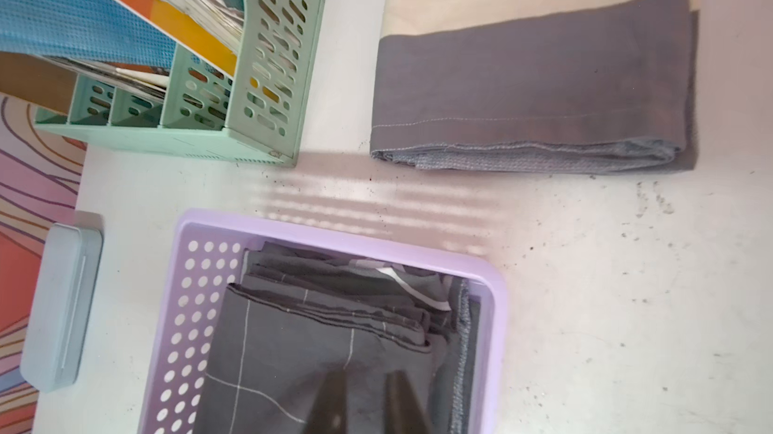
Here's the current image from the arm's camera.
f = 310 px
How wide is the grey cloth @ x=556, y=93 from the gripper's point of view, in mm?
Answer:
Around 111 millimetres.
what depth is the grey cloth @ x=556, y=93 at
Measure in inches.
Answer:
Around 8.6 inches.
